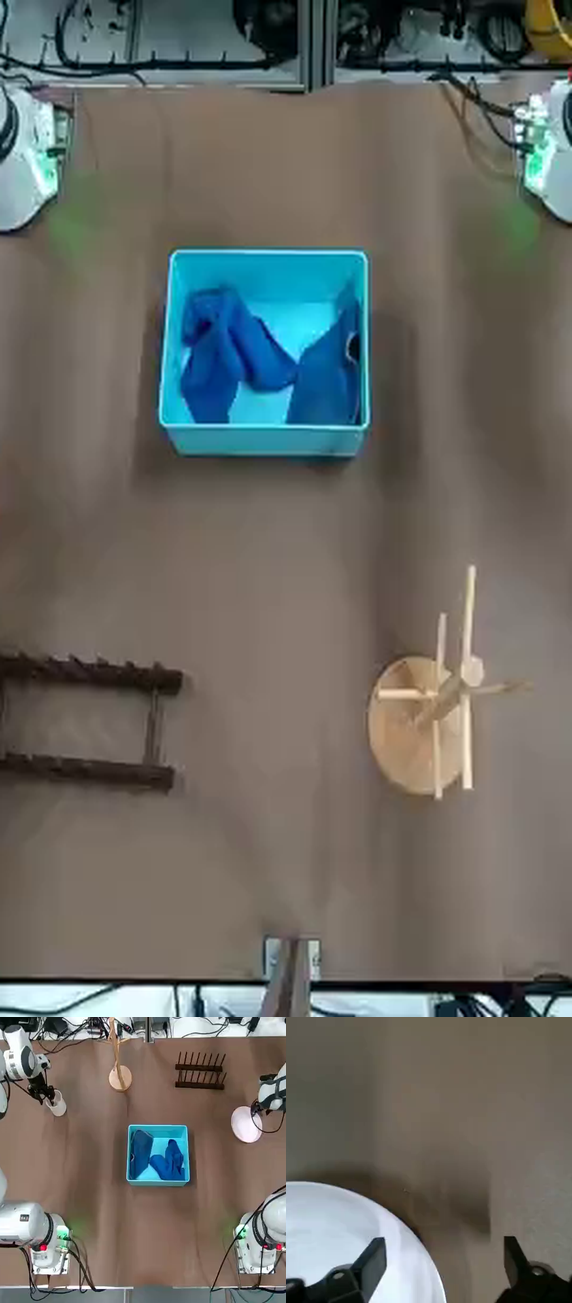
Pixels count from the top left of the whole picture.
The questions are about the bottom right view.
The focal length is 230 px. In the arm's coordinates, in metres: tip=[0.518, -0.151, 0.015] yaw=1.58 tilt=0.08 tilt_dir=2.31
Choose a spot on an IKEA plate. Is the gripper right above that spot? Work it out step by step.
IKEA plate: at (327, 1243)
Going straight down, the gripper lands at: (446, 1234)
Error right in the picture ≈ -0.084 m
Error up in the picture ≈ -0.004 m
Picture right, in the arm's axes = (cos(yaw), sin(yaw)) = (cos(1.58), sin(1.58)) = (-0.009, 1.000)
Picture up, in the arm's axes = (-sin(yaw), cos(yaw)) = (-1.000, -0.009)
Move = error right × picture right + error up × picture up = -0.084 × (-0.009, 1.000) + (-0.004) × (-1.000, -0.009) = (0.005, -0.084) m
Goal = tip + move = (0.518, -0.151) + (0.005, -0.084) = (0.523, -0.235) m
Length of the move = √(0.005² + (-0.084)²) = 0.084 m
Lined up (within 0.02 m)? 0.084 ≥ 0.02, so no
